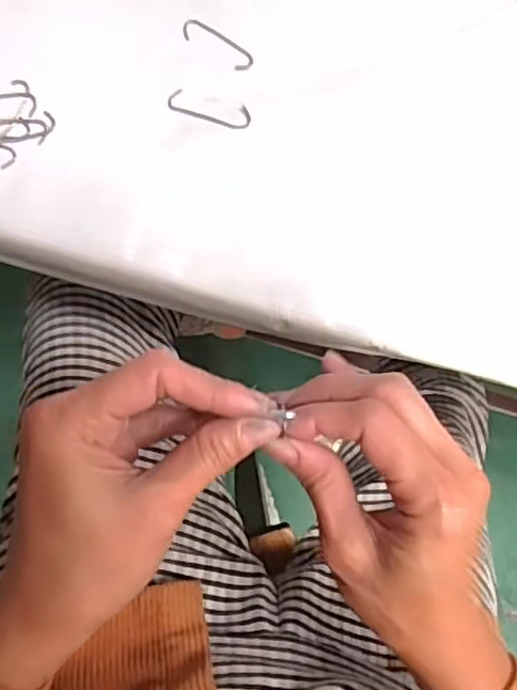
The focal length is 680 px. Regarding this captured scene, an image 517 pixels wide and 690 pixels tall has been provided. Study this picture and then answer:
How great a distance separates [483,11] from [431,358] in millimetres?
176

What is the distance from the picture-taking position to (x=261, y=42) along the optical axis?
348mm

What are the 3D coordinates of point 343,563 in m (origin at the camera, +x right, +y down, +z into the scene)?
(0.033, 0.085, 0.261)

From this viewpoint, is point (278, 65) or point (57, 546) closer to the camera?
point (57, 546)

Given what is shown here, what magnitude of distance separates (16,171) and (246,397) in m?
0.19

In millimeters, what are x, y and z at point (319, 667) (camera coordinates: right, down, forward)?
(35, 185, 382)

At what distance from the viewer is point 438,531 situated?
0.24 metres

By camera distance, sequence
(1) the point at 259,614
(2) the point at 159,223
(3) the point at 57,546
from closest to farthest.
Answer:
(3) the point at 57,546 → (2) the point at 159,223 → (1) the point at 259,614

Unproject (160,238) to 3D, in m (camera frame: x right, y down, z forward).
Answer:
(-0.050, -0.053, 0.340)

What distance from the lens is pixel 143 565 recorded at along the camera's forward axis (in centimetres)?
23.0

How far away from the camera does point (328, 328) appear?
0.35m

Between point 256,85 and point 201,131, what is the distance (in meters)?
0.04

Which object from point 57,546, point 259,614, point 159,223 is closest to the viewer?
point 57,546

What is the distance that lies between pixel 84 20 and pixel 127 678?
1.133 feet

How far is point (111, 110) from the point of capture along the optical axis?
1.121 feet

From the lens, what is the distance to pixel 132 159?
34.0cm

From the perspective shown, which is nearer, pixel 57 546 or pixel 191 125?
pixel 57 546

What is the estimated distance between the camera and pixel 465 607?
0.27 m

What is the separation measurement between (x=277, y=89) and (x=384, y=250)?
97mm

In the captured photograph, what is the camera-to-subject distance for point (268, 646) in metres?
0.39

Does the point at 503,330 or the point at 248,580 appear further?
the point at 248,580

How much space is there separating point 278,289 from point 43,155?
0.14 meters

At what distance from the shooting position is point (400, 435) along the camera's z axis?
0.824 feet
